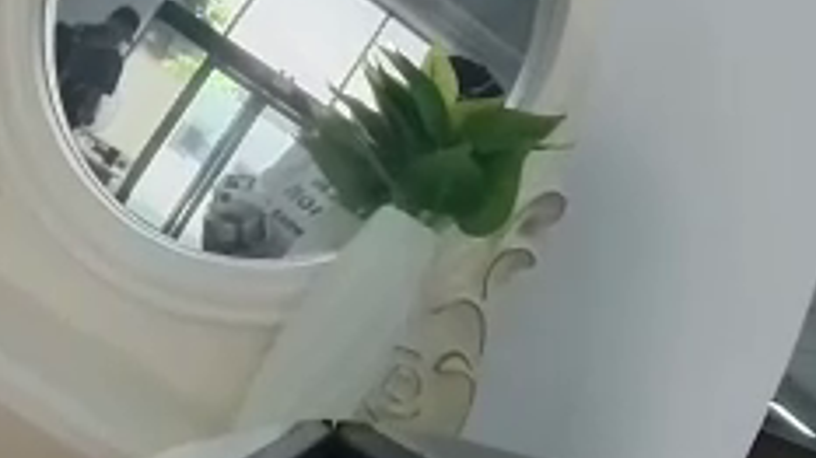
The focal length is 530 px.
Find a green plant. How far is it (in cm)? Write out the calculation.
Pixel: (422, 148)
Opposite edges: (389, 207), (461, 79)
Apparent span = √((461 - 389)² + (207 - 79)²) = 147 px
Actual span ≈ 10.1 cm
Distance = focal length × actual span / apparent span = 530 × 10.1 / 147 = 36.4 cm
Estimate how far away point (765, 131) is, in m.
0.590
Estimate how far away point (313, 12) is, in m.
0.474
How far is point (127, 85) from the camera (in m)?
0.432
